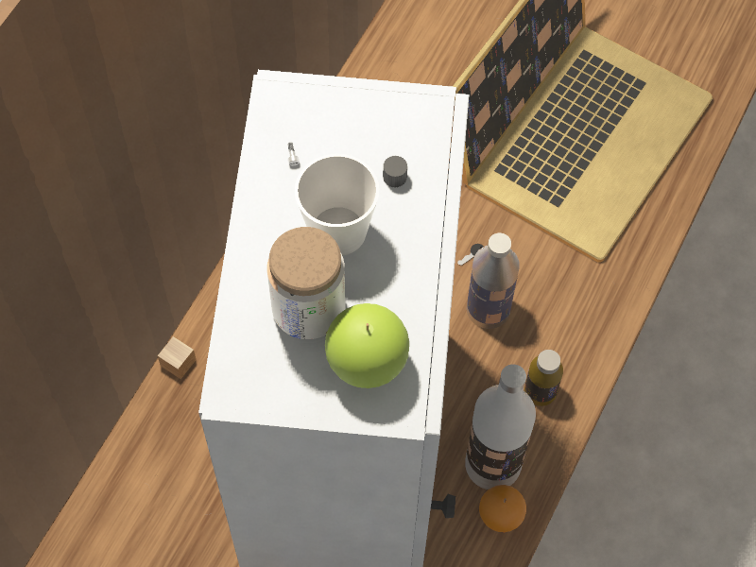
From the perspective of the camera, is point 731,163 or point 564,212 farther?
point 731,163

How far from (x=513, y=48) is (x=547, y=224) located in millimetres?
257

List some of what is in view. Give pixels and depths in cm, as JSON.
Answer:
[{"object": "cup", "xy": [338, 197], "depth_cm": 149.1}, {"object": "laptop", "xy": [570, 125], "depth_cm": 223.8}]

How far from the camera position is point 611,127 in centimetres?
223.6

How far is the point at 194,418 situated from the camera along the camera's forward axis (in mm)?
2035

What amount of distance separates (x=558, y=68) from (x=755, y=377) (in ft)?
3.218

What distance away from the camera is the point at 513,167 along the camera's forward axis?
2203 millimetres

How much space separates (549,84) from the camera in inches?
89.40

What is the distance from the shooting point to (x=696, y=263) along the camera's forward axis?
3082 mm

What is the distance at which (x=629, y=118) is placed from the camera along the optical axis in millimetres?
2245

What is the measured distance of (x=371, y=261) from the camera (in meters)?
1.480

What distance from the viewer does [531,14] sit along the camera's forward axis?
6.970ft

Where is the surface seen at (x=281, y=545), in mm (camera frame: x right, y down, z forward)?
(-114, 308, 1752)

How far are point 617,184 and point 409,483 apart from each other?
0.832 metres

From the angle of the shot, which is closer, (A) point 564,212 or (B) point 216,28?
(A) point 564,212

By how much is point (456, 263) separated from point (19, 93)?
2.145 ft

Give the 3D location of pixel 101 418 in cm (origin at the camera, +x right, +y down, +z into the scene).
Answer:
(-51.2, 25.0, 276.2)

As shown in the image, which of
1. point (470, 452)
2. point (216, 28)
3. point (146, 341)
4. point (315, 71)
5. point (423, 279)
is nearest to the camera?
point (423, 279)
